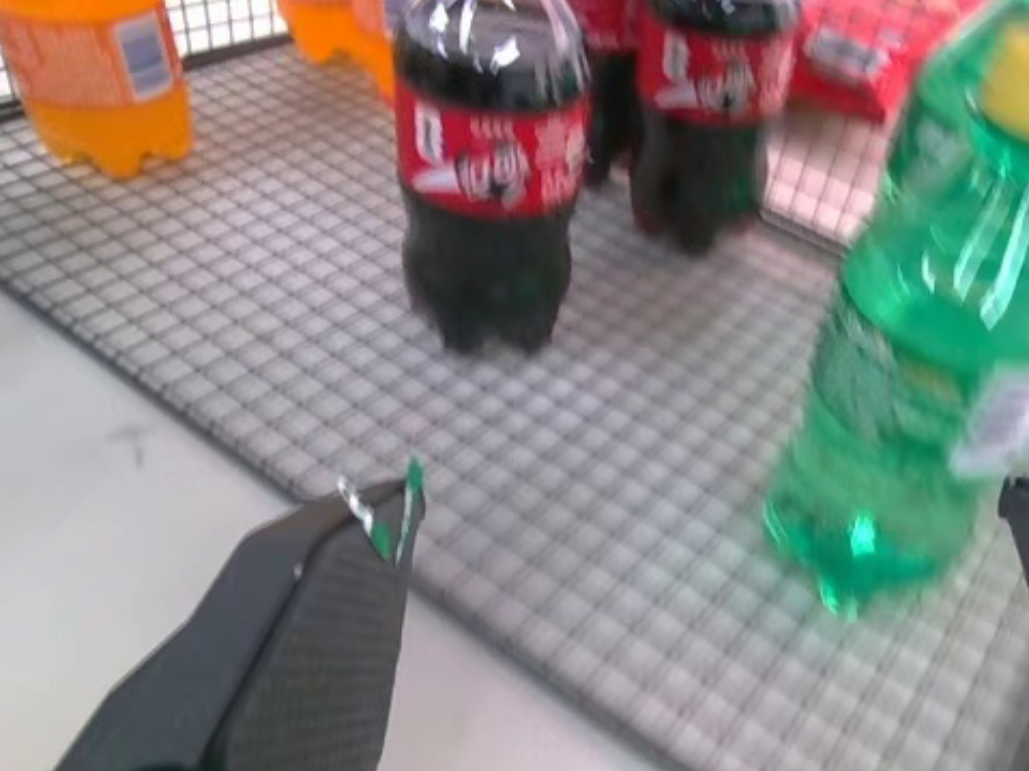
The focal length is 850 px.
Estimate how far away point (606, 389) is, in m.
0.33
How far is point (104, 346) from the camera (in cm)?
30.1
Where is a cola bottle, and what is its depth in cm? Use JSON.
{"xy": [490, 69], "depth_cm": 25.0}
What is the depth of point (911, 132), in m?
0.27
